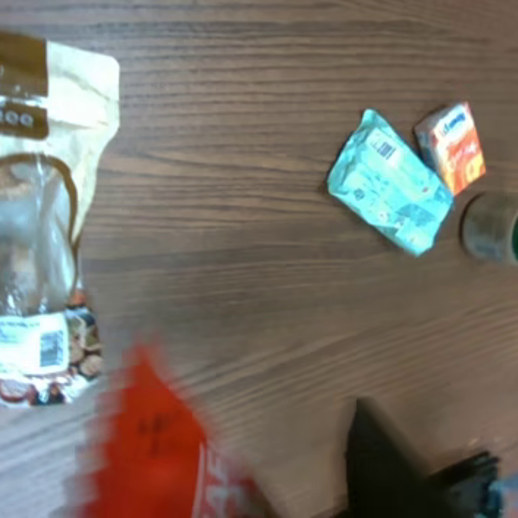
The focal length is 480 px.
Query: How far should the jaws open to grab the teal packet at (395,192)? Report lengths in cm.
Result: About 7.3 cm.
